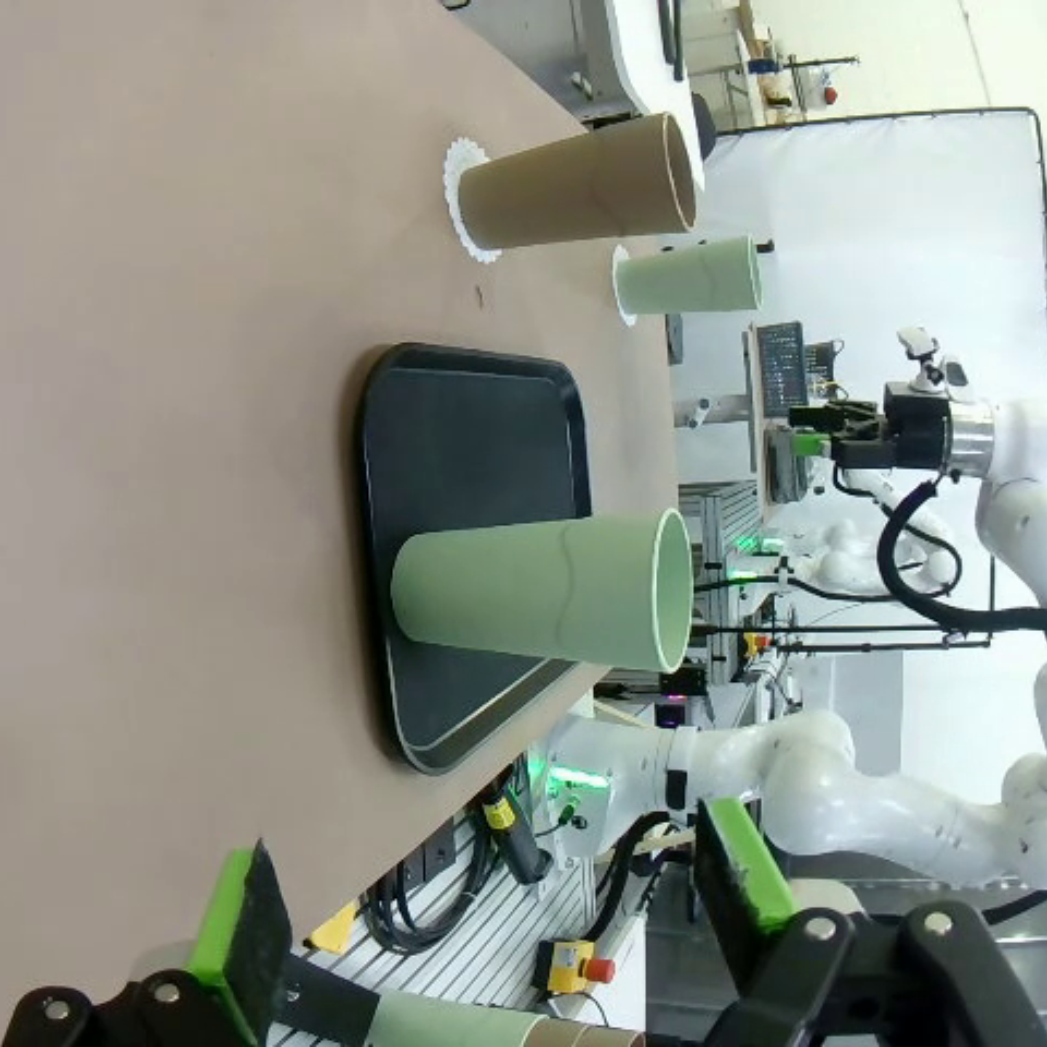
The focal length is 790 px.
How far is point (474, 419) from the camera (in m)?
0.547
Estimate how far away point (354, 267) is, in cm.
42.2
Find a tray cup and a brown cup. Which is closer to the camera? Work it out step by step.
Tray cup: pixel (546, 592), depth ≈ 40.3 cm
Brown cup: pixel (590, 184), depth ≈ 48.8 cm
Depths: 40.3 < 48.8
Closer to the camera: tray cup
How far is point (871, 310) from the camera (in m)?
2.643
